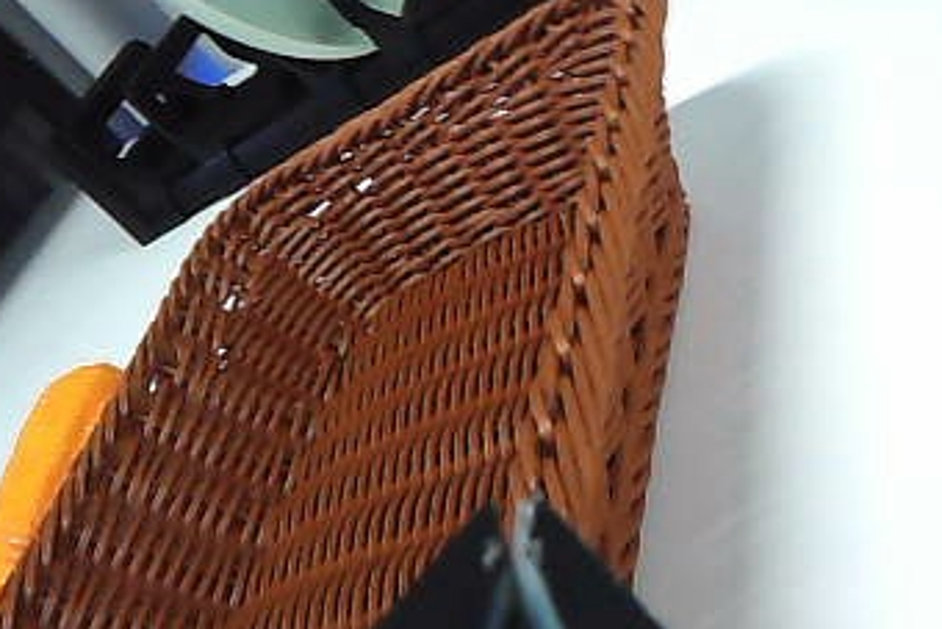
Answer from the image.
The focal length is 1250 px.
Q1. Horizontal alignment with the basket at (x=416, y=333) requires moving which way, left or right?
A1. left

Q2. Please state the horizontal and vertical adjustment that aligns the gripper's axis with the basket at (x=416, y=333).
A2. left: 3.3 centimetres, down: 9.1 centimetres

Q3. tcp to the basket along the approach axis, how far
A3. 27.9 centimetres

